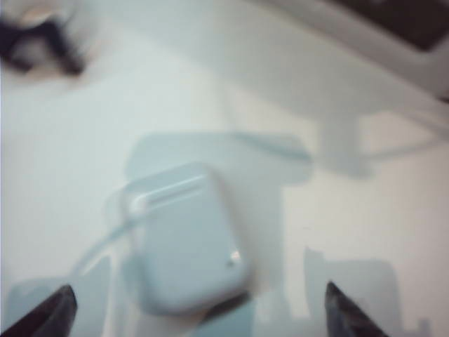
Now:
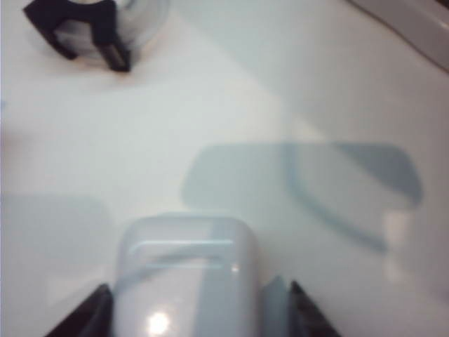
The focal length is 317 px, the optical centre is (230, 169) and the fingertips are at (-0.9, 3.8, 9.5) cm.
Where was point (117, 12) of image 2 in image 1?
[60, 29]
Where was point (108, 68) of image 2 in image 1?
[61, 74]
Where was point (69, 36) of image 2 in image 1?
[21, 56]
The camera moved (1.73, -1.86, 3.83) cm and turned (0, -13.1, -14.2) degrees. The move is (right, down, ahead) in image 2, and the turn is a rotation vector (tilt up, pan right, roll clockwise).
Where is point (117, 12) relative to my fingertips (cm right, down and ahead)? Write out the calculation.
In image 1: (60, 29)
Lens distortion: small
With the camera's turn undone = (60, 29) rotated by (0, 13.1, 14.2) degrees = (179, 14)
Parallax in x = 179 - 117 = 62 px
Pixels from centre = 179 - 230 = -51 px
Depth = (focal length * move right - pixels from centre * move ahead) / parallax = (317 * 1.73 - (-51) * 3.83) / 62 = (548.41 - (-195.33)) / 62 = 743.74 / 62 = 12.0 cm
Right of the camera = (x - centre x) * depth / focal length = (117 - 230) * 12.0 / 317 = -4.3 cm
Down from the camera = (y - centre y) * depth / focal length = (12 - 169) * 12.0 / 317 = -5.9 cm
From the fingertips = (right, down, depth) - fingertips = (-4.3, -5.9, 12.0) - (-0.9, 3.8, 9.5) = (-3.4, -9.7, 2.5) cm
Between the fingers? no
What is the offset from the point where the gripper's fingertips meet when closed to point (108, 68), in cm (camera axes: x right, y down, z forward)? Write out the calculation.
In image 1: (61, 74)
Lens distortion: small
With the camera's turn undone = (61, 74) rotated by (0, 13.1, 14.2) degrees = (170, 54)
Parallax in x = 170 - 108 = 62 px
Pixels from centre = 170 - 230 = -60 px
Depth = (focal length * move right - pixels from centre * move ahead) / parallax = (317 * 1.73 - (-60) * 3.83) / 62 = (548.41 - (-229.8)) / 62 = 778.21 / 62 = 12.6 cm
Right of the camera = (x - centre x) * depth / focal length = (108 - 230) * 12.6 / 317 = -4.8 cm
Down from the camera = (y - centre y) * depth / focal length = (68 - 169) * 12.6 / 317 = -4.0 cm
From the fingertips = (right, down, depth) - fingertips = (-4.8, -4.0, 12.6) - (-0.9, 3.8, 9.5) = (-3.9, -7.8, 3.1) cm
Between the fingers? no
